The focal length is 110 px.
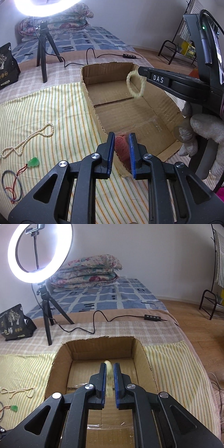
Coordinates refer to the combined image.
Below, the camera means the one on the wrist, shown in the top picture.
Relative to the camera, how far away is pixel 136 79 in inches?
12.03

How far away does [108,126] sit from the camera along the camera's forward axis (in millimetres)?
221

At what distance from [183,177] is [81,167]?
68 millimetres

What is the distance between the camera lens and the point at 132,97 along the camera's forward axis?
28.4 cm

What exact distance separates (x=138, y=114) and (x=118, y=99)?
64mm

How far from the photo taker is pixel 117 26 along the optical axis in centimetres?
120.0

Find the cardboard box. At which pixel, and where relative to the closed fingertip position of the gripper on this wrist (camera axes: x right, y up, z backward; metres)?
(138,110), offset (0.055, 0.035, -0.130)

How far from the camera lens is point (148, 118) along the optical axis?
0.251 metres

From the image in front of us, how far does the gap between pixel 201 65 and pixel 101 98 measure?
0.737 feet

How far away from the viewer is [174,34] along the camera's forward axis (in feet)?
4.695

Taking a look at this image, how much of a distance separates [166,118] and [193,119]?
0.165m

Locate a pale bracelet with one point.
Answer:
(136, 84)

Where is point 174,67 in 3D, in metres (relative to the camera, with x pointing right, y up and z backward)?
(1.049, 0.766, -1.456)

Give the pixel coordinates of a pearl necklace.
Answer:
(18, 146)

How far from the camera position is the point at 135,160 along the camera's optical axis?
7.2cm

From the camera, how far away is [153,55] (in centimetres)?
156.1

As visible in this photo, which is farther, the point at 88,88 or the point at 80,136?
the point at 88,88

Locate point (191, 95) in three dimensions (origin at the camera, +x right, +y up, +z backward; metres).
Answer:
(0.063, 0.013, -0.068)

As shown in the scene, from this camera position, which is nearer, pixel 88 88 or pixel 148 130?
pixel 148 130

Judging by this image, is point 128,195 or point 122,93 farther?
point 122,93

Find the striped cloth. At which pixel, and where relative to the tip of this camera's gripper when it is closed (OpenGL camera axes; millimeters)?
(52, 120), offset (-145, 11, -78)
